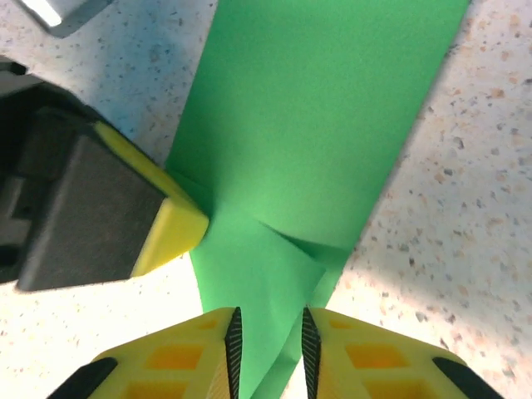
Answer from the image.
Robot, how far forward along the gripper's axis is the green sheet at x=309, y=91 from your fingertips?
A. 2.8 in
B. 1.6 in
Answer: A. 2.8 in
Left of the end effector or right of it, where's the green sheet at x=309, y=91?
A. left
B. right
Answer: B. right
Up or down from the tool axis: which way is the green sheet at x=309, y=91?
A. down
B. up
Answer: B. up
